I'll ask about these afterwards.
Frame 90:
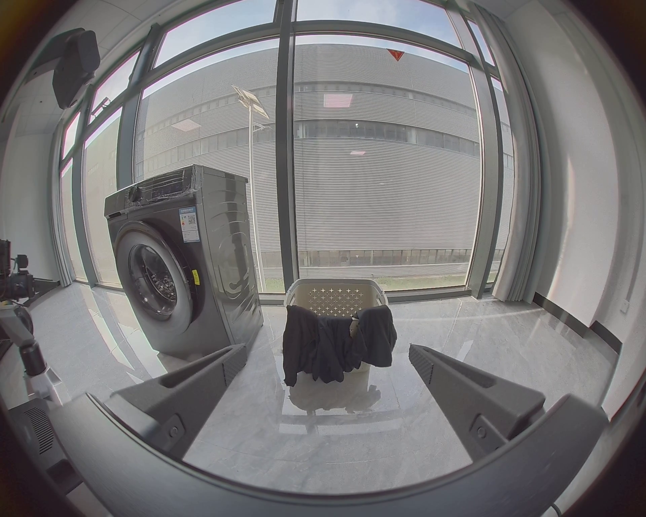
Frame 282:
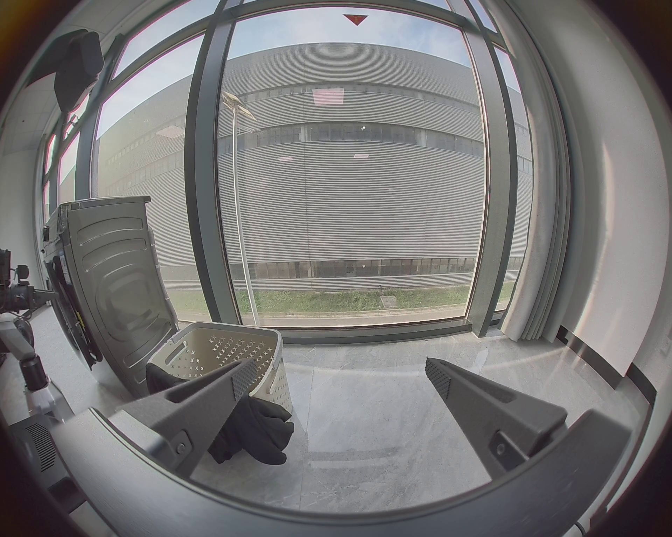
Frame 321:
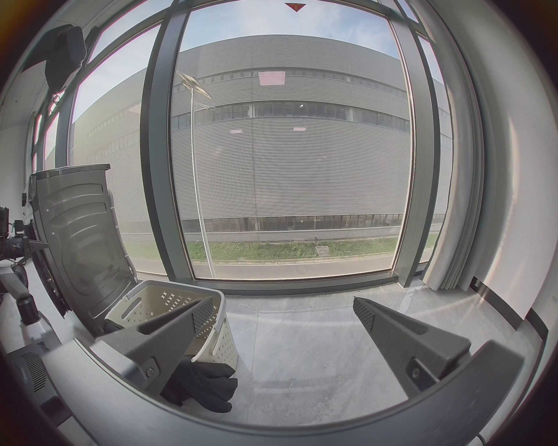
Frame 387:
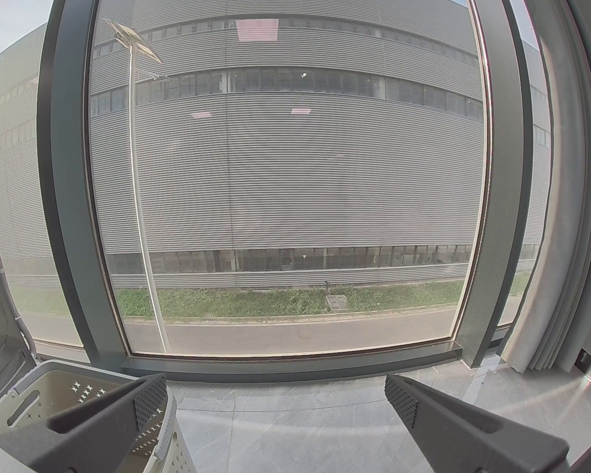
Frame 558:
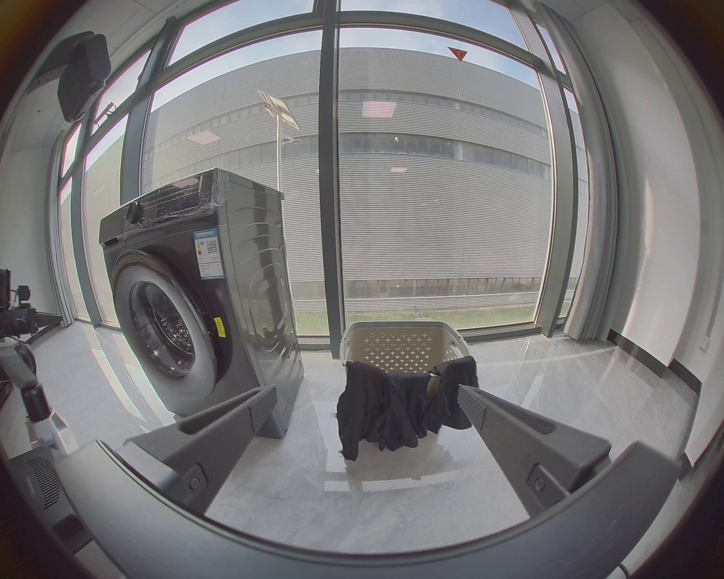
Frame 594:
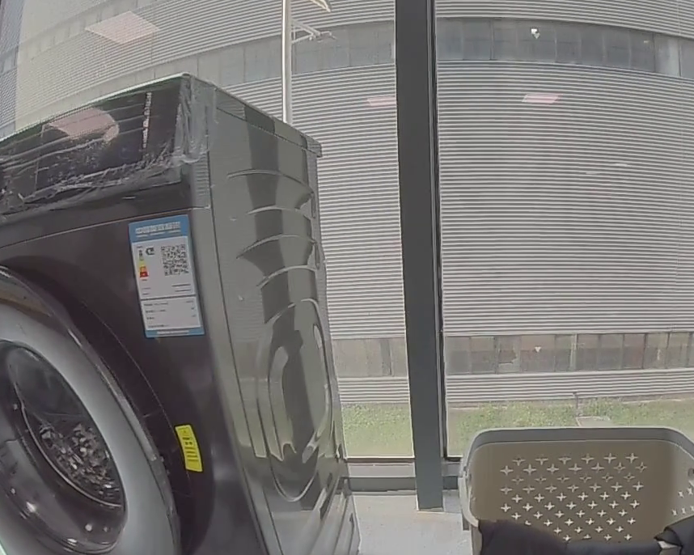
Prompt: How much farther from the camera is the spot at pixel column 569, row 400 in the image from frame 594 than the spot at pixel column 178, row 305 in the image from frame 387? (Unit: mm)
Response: 210mm.

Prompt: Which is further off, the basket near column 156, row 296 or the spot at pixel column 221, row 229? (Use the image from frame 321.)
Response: The spot at pixel column 221, row 229.

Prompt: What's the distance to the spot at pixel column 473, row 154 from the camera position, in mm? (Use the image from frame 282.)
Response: ~713mm.

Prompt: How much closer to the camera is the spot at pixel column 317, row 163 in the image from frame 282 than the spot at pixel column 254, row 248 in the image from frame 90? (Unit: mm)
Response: 400mm.

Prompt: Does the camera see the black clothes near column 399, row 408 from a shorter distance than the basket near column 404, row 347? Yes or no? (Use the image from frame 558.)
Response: Yes.

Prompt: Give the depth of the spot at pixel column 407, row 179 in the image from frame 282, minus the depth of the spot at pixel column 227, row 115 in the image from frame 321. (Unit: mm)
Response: 145mm.

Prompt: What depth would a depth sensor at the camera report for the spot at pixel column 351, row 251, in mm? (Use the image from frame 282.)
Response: ~869mm.

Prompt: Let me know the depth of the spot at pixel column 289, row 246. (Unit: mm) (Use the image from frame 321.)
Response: ~849mm.

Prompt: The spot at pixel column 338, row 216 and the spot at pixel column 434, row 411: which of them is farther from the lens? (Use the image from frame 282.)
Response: The spot at pixel column 338, row 216.

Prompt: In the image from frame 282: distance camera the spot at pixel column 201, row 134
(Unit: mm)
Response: ~558mm.

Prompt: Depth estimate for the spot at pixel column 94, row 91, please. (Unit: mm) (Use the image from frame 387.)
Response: ~533mm.

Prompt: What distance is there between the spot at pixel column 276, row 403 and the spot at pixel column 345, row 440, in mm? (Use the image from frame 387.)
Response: ~254mm.

